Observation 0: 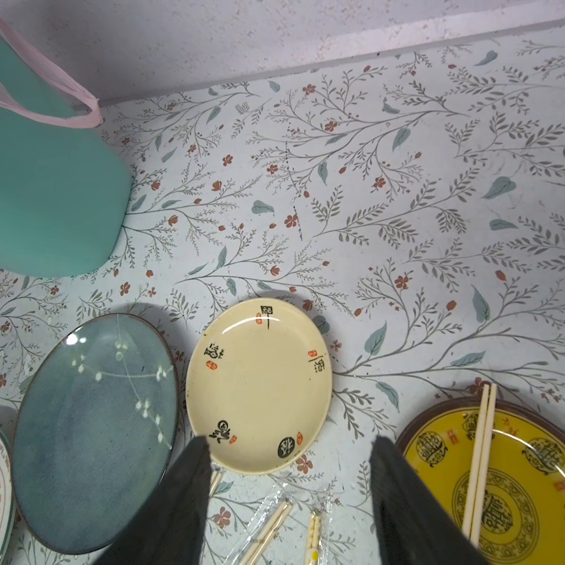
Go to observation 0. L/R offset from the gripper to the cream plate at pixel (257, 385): Left: 3.5 centimetres.
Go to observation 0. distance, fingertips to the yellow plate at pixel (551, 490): 24.8 centimetres.
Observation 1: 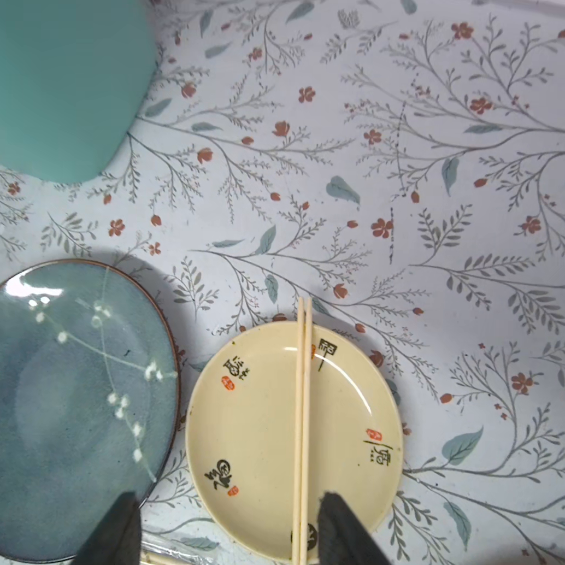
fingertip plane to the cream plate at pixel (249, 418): 15.5 centimetres.
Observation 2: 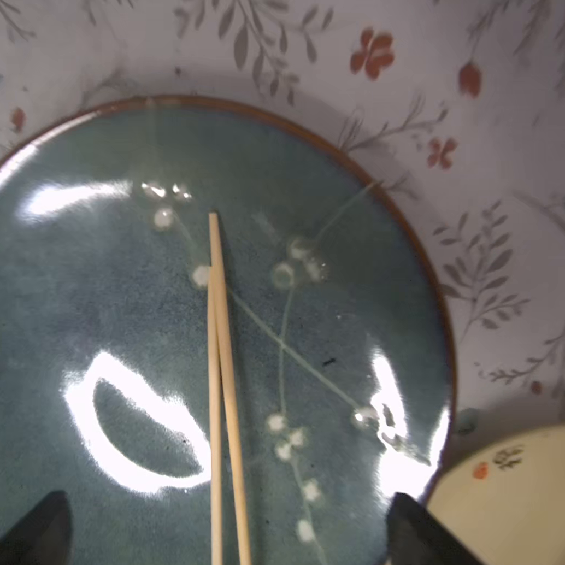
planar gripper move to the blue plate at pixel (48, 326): Left: 7.8 centimetres; up: 1.1 centimetres.
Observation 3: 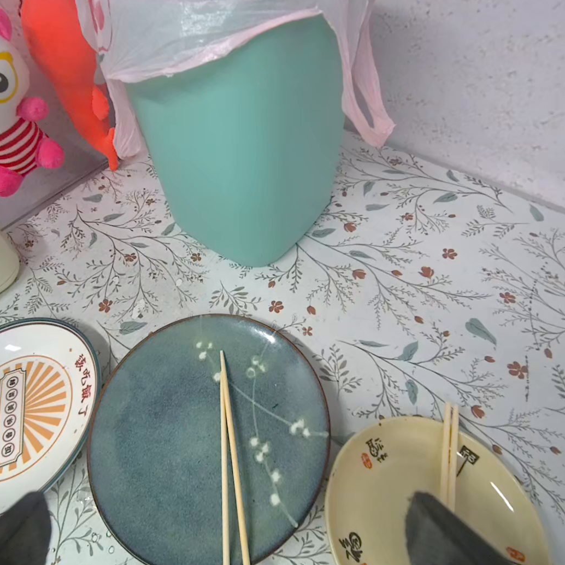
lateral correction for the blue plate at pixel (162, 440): Left.
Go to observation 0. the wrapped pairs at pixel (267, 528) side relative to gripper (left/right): Left.
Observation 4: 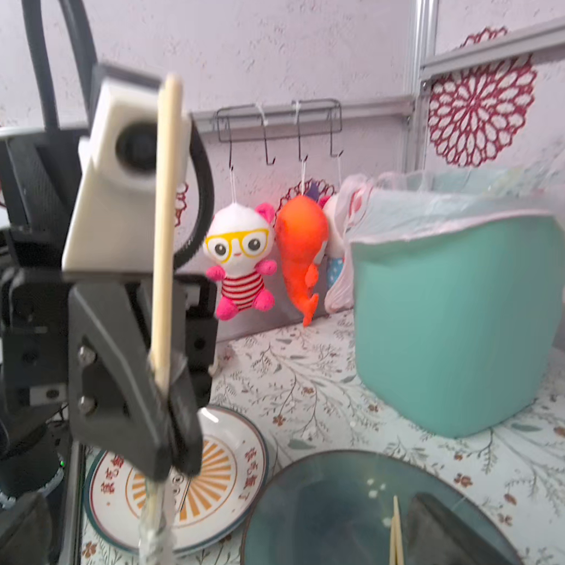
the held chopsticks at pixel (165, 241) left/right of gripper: Left.
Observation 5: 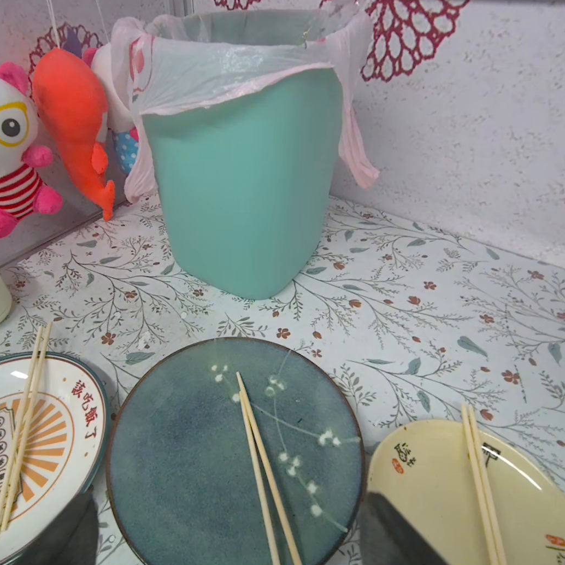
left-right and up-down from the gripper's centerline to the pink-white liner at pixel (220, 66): Left: 1.0 centimetres; up: 11.8 centimetres.
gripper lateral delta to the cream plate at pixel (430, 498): Right: 16.2 centimetres.
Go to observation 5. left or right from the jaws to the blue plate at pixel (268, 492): Right.
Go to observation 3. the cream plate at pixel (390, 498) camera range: 29.9 centimetres.
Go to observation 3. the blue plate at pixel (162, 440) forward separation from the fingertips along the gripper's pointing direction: 19.0 centimetres.
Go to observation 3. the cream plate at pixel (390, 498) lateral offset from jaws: Right: 12.9 centimetres.
